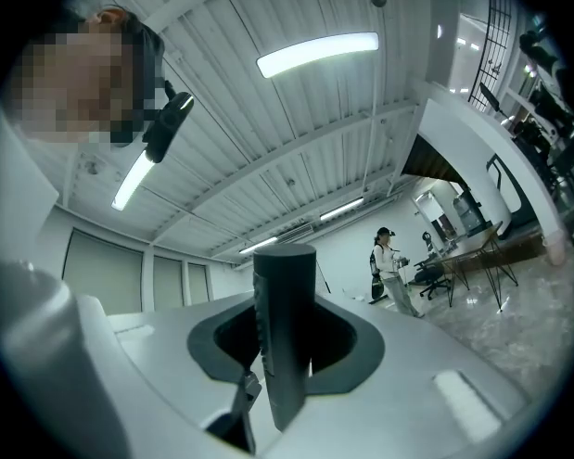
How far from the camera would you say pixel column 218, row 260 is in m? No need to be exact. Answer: 4.1 meters
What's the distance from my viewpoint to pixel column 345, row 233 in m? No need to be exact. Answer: 4.3 meters
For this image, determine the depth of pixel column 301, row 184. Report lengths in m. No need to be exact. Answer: 2.7 meters
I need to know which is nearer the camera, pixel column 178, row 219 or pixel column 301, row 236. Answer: Pixel column 178, row 219
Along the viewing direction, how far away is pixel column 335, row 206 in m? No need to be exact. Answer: 3.8 meters
